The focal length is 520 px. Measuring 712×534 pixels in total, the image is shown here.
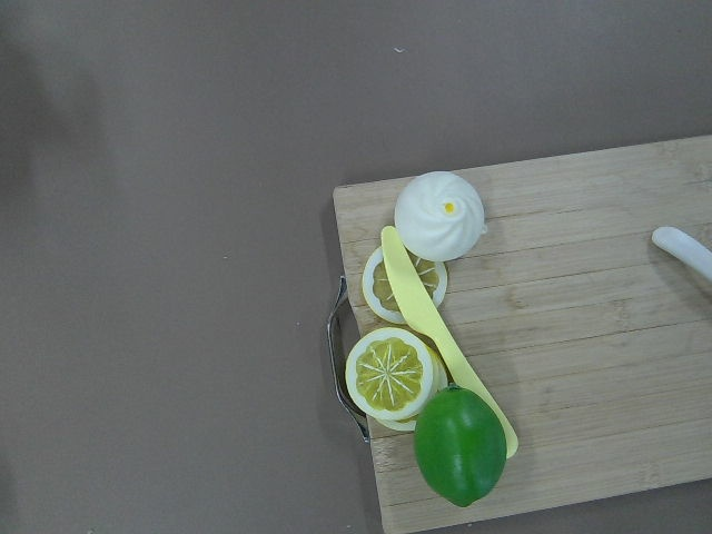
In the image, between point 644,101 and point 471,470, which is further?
point 644,101

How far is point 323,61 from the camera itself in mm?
385

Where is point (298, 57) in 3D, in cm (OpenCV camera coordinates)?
(-4.3, -15.8, 38.5)

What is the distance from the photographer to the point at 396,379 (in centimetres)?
33.5

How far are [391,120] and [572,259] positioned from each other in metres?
0.164

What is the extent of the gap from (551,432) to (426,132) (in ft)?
0.751

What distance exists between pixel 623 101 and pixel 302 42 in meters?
0.247

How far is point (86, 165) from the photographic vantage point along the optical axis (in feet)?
1.217

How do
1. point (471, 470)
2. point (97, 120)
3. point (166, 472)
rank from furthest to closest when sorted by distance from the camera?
point (97, 120) → point (166, 472) → point (471, 470)

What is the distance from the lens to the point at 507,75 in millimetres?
390

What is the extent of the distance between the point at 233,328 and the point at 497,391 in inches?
7.41

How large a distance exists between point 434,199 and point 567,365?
0.150 meters

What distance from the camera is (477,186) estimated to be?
0.368 meters

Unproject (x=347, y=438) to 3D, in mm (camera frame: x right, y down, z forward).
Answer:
(-6, 117, 358)

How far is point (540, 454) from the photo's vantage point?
35.0 cm

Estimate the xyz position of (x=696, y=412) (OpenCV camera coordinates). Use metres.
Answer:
(0.237, 0.099, 0.358)

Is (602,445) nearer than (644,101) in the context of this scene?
Yes

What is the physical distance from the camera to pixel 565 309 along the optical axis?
362mm

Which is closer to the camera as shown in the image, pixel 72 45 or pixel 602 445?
pixel 602 445

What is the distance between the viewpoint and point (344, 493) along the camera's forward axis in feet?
1.164

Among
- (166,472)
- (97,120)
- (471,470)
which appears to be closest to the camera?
(471,470)

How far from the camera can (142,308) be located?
1.188 ft

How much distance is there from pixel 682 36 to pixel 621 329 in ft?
0.774
